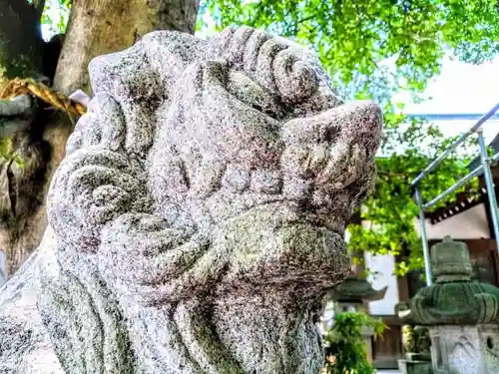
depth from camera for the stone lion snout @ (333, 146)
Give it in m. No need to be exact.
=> 0.98 m
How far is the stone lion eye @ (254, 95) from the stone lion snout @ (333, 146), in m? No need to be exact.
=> 0.11 m
